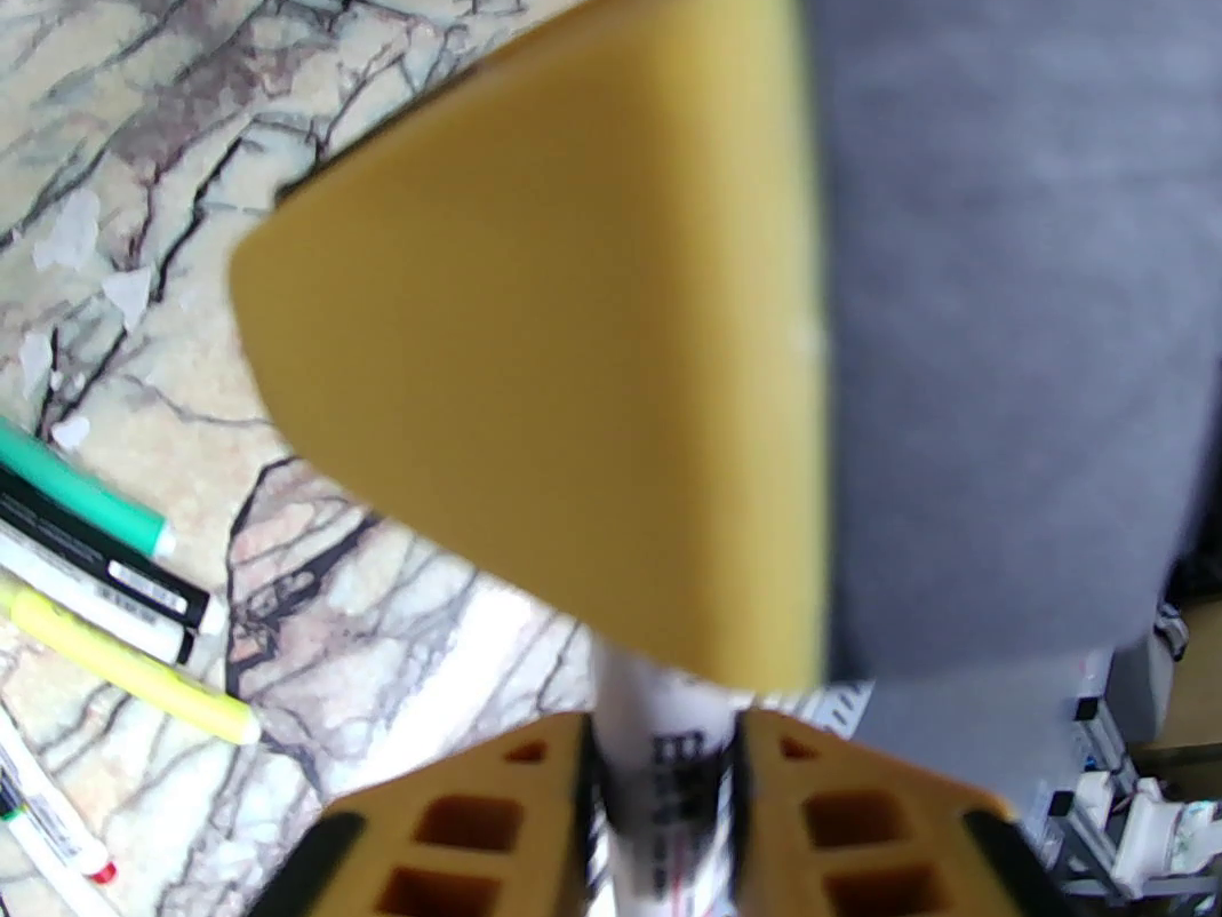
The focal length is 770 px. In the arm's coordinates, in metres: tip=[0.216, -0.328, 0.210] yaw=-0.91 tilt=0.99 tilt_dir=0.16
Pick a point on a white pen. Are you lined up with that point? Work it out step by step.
White pen: at (663, 724)
Spot straight below the gripper: (627, 713)
Offset right in the image ≈ -0.009 m (measured in the arm's xy plane; from this camera angle, the point appears right of the landing spot)
Offset up in the image ≈ 0.001 m
Image right, in the arm's axes = (cos(yaw), sin(yaw)) = (cos(-0.91), sin(-0.91)) = (0.614, -0.790)
Image up, in the arm's axes = (-sin(yaw), cos(yaw)) = (0.790, 0.614)
Move = offset right × image right + offset up × image up = -0.009 × (0.614, -0.790) + 0.001 × (0.790, 0.614) = (-0.005, 0.008) m
Target = tip + move = (0.216, -0.328) + (-0.005, 0.008) = (0.211, -0.320) m
Length of the move = √((-0.005)² + 0.008²) = 0.009 m
Lined up (within 0.02 m)? 0.009 < 0.02, so yes
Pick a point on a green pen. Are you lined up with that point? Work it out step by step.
Green pen: at (28, 456)
Spot straight below the gripper: (627, 713)
Offset right in the image ≈ -0.110 m
Offset up in the image ≈ 0.046 m
Image right, in the arm's axes = (cos(yaw), sin(yaw)) = (cos(-0.91), sin(-0.91)) = (0.614, -0.790)
Image up, in the arm's axes = (-sin(yaw), cos(yaw)) = (0.790, 0.614)
Move = offset right × image right + offset up × image up = -0.110 × (0.614, -0.790) + 0.046 × (0.790, 0.614) = (-0.031, 0.115) m
Target = tip + move = (0.216, -0.328) + (-0.031, 0.115) = (0.185, -0.213) m
Length of the move = √((-0.031)² + 0.115²) = 0.119 m
Lined up (within 0.02 m)? 0.119 ≥ 0.02, so no
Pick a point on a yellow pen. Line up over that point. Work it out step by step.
Yellow pen: at (175, 692)
Spot straight below the gripper: (627, 713)
Offset right in the image ≈ -0.049 m
Offset up in the image ≈ -0.023 m (measured in the arm's xy plane; from this camera angle, the point appears above the landing spot)
Image right, in the arm's axes = (cos(yaw), sin(yaw)) = (cos(-0.91), sin(-0.91)) = (0.614, -0.790)
Image up, in the arm's axes = (-sin(yaw), cos(yaw)) = (0.790, 0.614)
Move = offset right × image right + offset up × image up = -0.049 × (0.614, -0.790) + (-0.023) × (0.790, 0.614) = (-0.048, 0.025) m
Target = tip + move = (0.216, -0.328) + (-0.048, 0.025) = (0.168, -0.303) m
Length of the move = √((-0.048)² + 0.025²) = 0.054 m
Lined up already (within 0.02 m)? 0.054 ≥ 0.02, so no
